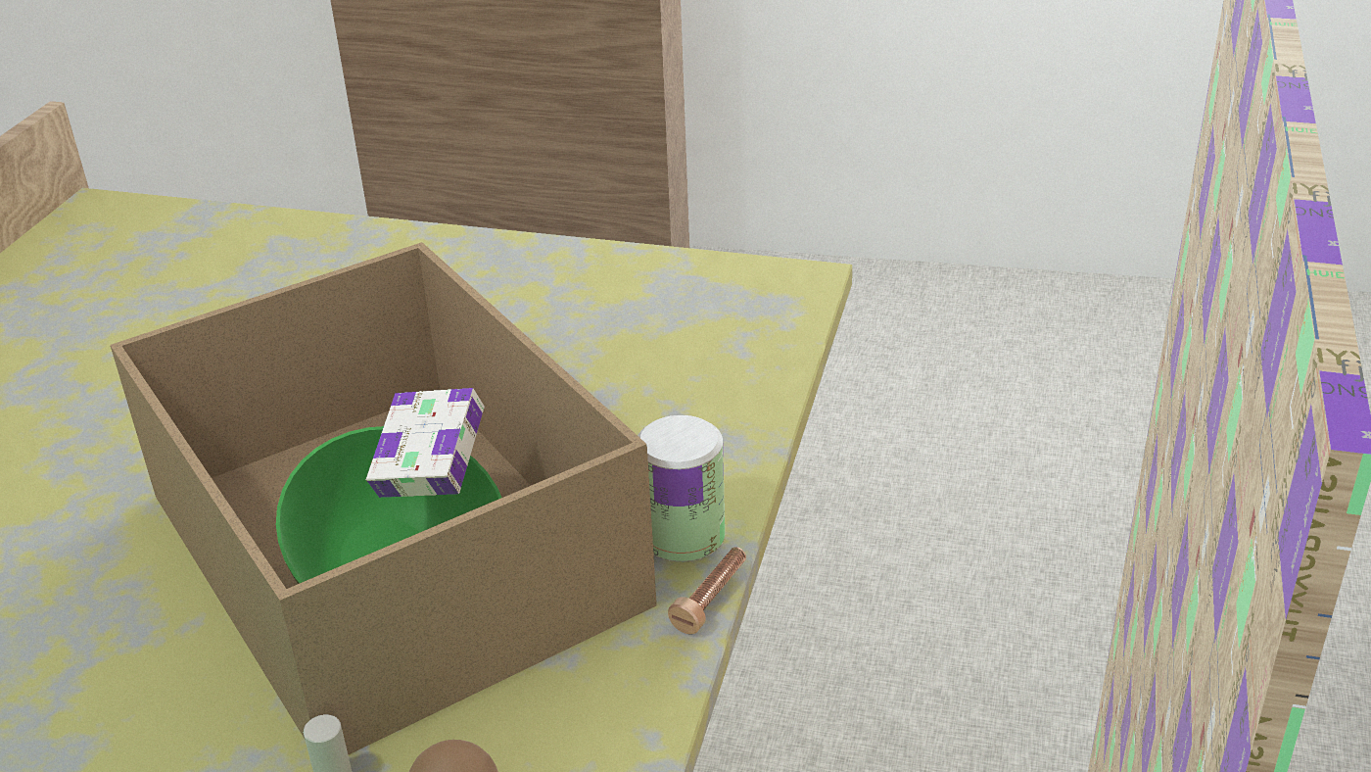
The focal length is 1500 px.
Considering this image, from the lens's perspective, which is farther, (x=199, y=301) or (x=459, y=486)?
(x=199, y=301)

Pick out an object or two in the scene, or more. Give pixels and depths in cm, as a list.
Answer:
- box [426, 443]: 123.8 cm

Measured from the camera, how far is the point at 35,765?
1141 mm

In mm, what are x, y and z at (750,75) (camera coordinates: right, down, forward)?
(147, -699, 3390)

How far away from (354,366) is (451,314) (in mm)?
118

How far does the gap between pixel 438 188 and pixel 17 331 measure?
1528 mm

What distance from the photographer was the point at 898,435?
3.01 meters

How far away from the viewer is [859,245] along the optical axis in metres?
3.58

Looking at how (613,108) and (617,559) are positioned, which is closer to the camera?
(617,559)

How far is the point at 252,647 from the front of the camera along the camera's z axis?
1219 millimetres

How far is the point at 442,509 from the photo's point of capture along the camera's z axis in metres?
1.31

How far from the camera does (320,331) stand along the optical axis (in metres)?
1.42

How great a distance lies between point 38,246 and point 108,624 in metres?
0.73

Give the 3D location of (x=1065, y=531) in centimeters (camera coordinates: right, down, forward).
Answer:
(69.7, 26.6, 275.4)

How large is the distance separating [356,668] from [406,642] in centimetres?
4.1

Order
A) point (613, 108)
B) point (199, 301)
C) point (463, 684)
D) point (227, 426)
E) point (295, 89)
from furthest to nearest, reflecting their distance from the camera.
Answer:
1. point (295, 89)
2. point (613, 108)
3. point (199, 301)
4. point (227, 426)
5. point (463, 684)

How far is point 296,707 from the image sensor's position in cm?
113.6

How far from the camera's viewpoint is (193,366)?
135.7 cm
